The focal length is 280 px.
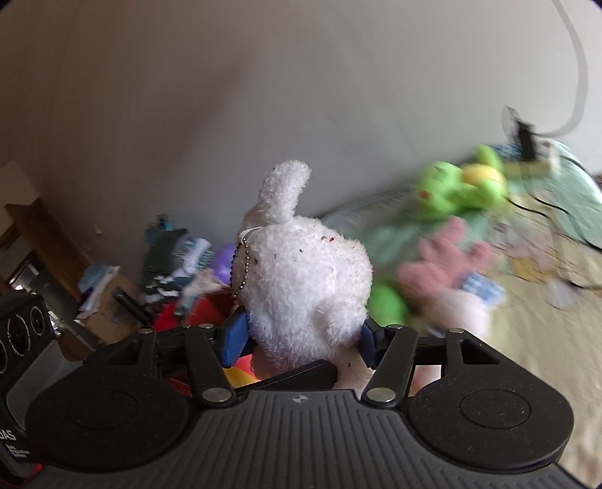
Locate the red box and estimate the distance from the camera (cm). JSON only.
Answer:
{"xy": [203, 312], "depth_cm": 49.2}

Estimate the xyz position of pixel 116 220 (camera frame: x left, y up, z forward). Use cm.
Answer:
(99.8, 13.6, 127.2)

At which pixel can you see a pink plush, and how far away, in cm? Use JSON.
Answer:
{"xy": [444, 266], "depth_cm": 32.7}

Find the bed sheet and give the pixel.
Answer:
(546, 357)

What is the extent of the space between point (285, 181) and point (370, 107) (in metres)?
0.510

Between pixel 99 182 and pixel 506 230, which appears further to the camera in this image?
pixel 99 182

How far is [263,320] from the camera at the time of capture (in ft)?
0.392

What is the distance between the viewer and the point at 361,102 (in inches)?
21.32

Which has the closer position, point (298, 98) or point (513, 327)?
point (513, 327)

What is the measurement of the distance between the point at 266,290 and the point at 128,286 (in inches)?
53.32

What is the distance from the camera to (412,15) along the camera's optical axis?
0.369 m

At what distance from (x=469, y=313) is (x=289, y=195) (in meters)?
0.231

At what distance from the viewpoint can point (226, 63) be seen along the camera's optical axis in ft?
1.856

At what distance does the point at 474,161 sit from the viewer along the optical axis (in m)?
0.525

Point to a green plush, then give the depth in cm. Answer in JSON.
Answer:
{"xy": [455, 191], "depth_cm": 41.2}

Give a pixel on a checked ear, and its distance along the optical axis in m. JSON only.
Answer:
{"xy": [483, 289], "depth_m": 0.298}

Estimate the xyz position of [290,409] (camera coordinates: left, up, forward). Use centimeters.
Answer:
(0.2, -3.5, 5.3)

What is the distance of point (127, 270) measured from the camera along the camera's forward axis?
1.652 metres

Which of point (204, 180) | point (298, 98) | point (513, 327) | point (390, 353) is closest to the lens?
point (390, 353)

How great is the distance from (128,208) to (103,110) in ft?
1.661

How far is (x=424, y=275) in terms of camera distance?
1.034 feet

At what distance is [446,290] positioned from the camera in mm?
287
